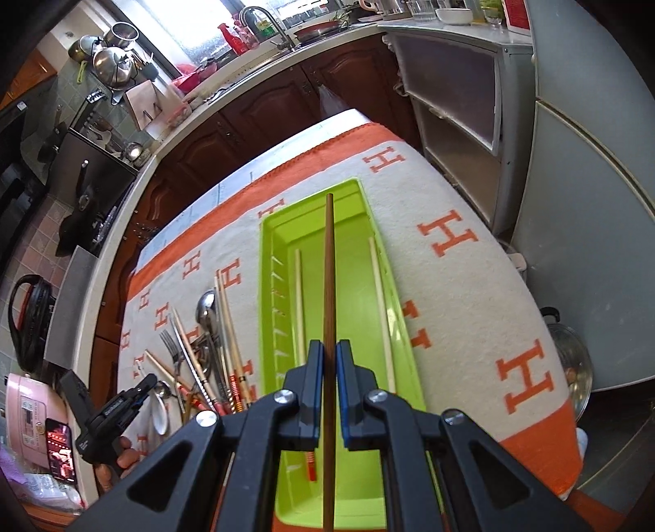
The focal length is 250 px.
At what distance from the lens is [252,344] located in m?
0.259

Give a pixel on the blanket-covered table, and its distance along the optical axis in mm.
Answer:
(471, 286), 191 mm

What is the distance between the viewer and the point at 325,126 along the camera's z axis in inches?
16.72

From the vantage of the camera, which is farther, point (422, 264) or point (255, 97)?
point (255, 97)

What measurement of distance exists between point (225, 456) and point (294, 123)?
110.4 centimetres

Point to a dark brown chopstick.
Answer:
[328, 265]

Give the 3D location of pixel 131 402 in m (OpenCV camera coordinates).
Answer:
(-0.282, 0.173, 0.243)

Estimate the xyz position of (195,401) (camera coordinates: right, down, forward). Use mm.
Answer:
(-162, 145, 248)

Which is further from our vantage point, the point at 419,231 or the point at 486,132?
the point at 486,132

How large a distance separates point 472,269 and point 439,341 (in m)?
0.072

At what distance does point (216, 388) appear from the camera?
0.254 m

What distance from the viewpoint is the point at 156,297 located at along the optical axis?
15.87 inches

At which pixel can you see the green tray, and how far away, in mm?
[403,327], 156 mm

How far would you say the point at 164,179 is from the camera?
846mm

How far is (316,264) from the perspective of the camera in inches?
10.55

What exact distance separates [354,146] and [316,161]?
65mm

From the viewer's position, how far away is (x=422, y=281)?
21.2cm

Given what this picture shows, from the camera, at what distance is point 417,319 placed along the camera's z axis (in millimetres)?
200

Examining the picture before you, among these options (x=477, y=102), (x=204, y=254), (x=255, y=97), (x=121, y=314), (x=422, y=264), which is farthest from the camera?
(x=255, y=97)

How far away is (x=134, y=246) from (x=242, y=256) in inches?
23.47
